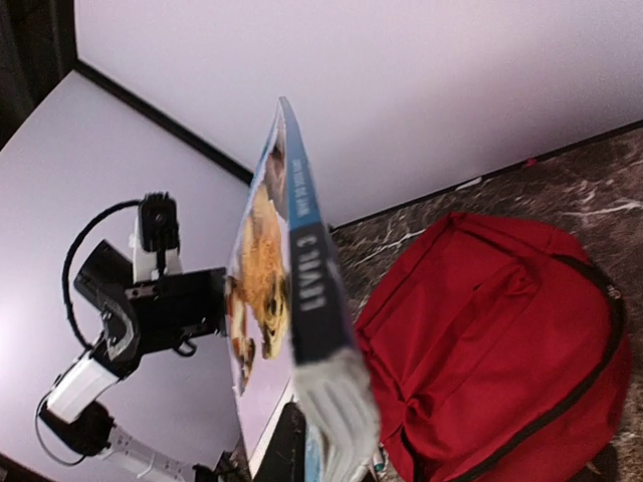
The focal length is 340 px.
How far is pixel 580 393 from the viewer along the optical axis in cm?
19.4

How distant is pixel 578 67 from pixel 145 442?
1.149m

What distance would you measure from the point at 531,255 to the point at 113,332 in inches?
18.61

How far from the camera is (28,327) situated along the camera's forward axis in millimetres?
608

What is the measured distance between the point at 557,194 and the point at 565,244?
12.1cm

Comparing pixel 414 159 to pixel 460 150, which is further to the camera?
pixel 414 159

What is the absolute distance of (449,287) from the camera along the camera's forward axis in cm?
47.1

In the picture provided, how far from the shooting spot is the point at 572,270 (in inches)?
11.97

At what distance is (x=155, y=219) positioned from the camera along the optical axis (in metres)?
0.292

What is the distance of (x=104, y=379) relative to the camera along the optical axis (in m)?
0.375

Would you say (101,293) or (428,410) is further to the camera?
(428,410)

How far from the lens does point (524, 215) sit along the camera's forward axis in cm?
45.6

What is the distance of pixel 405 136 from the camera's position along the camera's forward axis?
62.0cm

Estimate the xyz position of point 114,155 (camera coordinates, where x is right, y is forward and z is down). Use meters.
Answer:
(-0.527, 0.793, -0.230)

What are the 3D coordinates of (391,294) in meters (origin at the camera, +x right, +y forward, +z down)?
(0.130, 0.551, 0.087)

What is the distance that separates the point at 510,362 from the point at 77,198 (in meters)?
0.939

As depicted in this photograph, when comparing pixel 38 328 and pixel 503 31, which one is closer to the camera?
pixel 503 31
